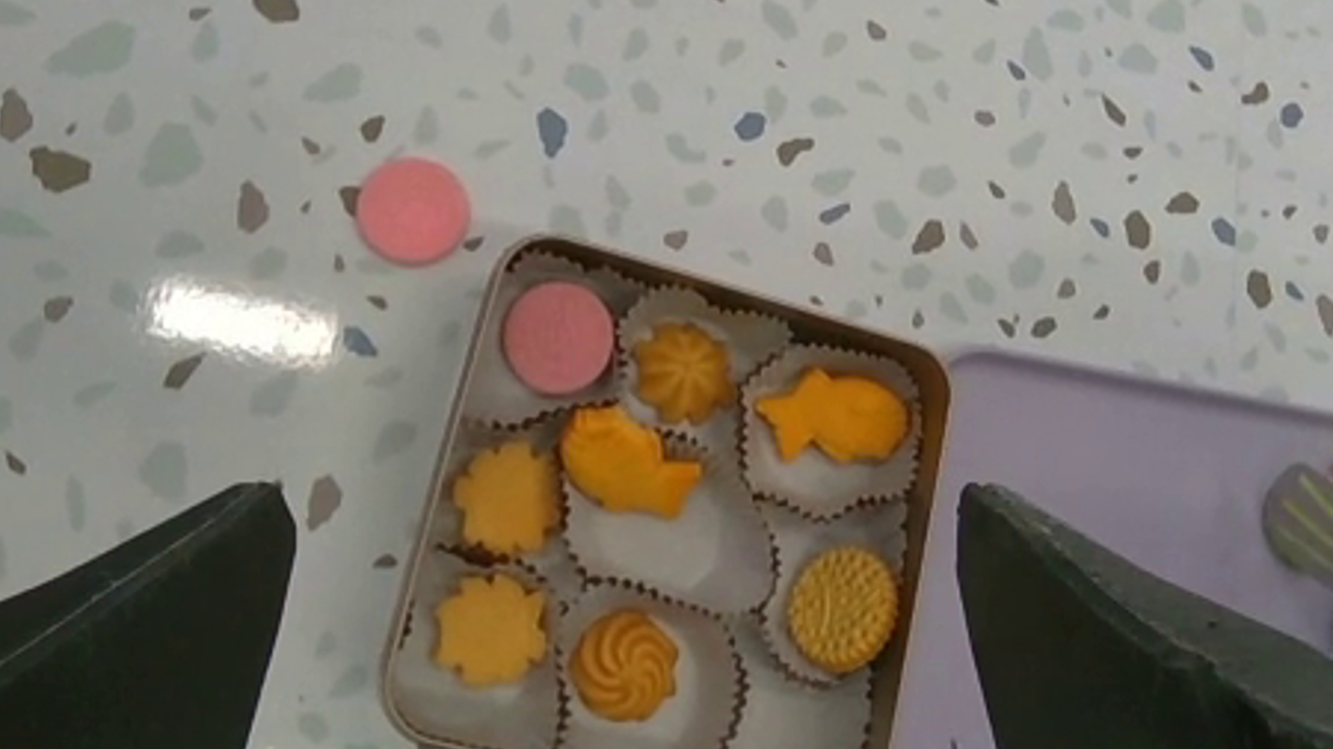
For the purple tray seen at (1159,469), the stationary target, which direction must the pink disc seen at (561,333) be moved horizontally in the image? right
Given a maximum jaw aperture of 3 cm, is the pink disc narrow enough to be grasped between the jaws? (Y/N) N
To drag the pink disc across to the purple tray seen at (1159,469), does it go up or down in the image? down
